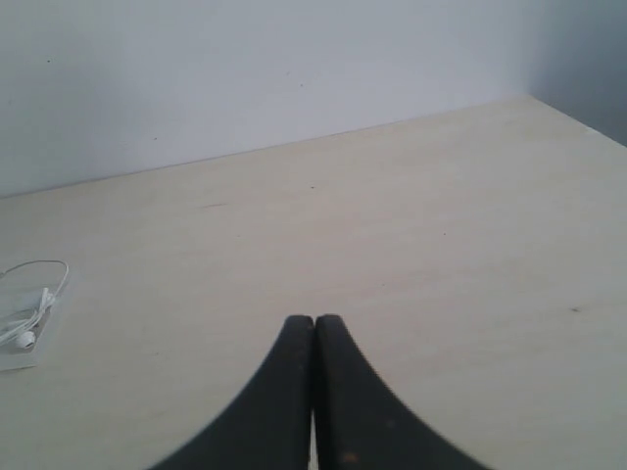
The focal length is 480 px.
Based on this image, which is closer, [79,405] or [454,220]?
[79,405]

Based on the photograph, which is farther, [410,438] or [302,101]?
[302,101]

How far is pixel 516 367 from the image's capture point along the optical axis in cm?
33.0

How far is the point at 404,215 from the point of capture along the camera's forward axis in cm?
50.1

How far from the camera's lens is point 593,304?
1.209 ft

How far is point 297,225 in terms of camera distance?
0.514 metres

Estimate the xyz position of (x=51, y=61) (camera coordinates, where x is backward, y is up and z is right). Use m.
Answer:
(-0.593, 0.189, -0.317)

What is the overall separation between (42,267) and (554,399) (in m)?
0.483

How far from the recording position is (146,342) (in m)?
0.399

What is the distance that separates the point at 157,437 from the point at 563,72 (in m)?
0.704

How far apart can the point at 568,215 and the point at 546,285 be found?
10.9 centimetres

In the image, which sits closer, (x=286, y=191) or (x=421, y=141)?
(x=286, y=191)

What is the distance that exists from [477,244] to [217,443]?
414 mm

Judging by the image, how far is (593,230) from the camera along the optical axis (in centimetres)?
44.1

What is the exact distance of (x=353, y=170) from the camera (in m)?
0.604

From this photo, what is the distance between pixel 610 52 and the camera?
0.703 meters

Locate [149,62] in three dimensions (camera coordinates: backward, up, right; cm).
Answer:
(-61.0, 19.4, -20.4)

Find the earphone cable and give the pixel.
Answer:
[43,306]
